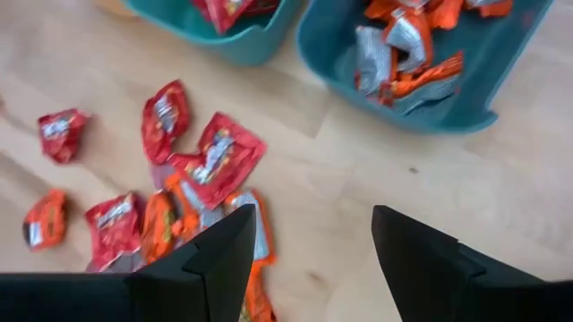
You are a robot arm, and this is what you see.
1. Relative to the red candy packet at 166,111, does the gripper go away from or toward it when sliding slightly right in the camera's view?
away from
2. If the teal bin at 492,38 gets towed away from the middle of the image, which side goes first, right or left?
right
